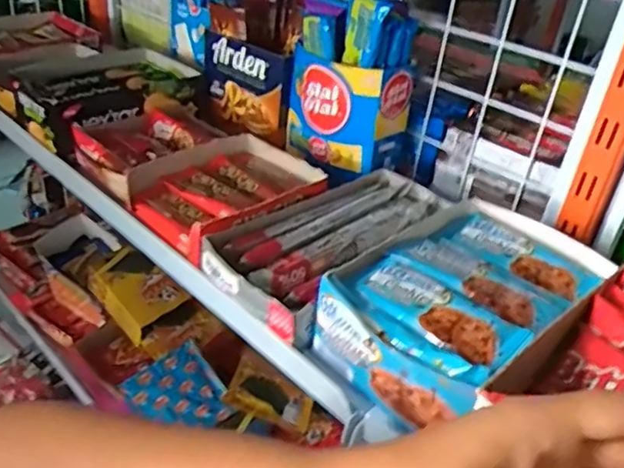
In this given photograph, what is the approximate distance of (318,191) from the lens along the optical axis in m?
0.587

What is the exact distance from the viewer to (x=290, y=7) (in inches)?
28.70

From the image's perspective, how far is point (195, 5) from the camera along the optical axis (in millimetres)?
769

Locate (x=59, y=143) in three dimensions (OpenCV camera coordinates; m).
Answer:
(-0.287, -0.103, 0.681)

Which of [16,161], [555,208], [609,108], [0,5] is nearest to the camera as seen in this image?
[609,108]

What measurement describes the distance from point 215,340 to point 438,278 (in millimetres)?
530

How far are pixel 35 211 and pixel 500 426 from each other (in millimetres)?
1348

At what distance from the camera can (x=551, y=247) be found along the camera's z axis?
0.515 metres

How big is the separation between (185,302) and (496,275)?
1.775 ft

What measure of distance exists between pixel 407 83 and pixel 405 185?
0.335 ft

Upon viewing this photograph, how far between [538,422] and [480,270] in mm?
246

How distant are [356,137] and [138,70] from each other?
0.329 metres

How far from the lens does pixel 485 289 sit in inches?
17.32

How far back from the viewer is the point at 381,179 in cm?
64.2

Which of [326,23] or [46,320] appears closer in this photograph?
[326,23]

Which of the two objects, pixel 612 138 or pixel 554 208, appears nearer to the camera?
pixel 612 138

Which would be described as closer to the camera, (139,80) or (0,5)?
(139,80)

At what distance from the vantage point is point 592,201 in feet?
1.791

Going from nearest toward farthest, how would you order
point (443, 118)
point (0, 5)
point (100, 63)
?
1. point (443, 118)
2. point (100, 63)
3. point (0, 5)

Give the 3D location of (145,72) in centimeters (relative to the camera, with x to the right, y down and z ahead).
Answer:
(-21.1, -20.4, 76.2)

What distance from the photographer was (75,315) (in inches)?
38.56

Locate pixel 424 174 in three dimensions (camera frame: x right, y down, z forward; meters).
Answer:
(0.127, -0.068, 0.700)

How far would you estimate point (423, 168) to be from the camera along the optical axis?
27.43 inches
